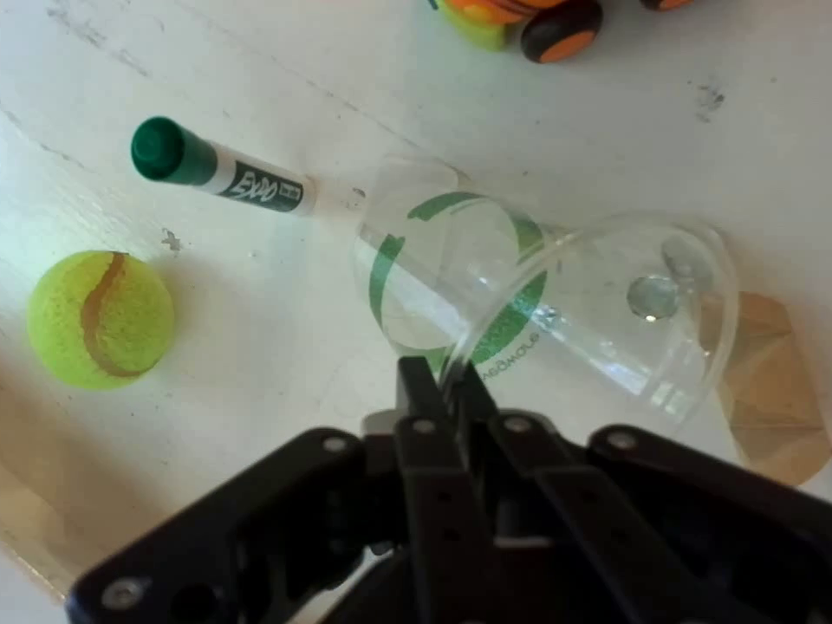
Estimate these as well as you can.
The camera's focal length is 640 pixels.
farther from camera: the marker or the tennis ball?
the tennis ball
distance the marker near [178, 159] and the tennis ball near [101, 304]
Round it.
4 in
Can the hand, opened 1 in, get around the tennis ball?
no
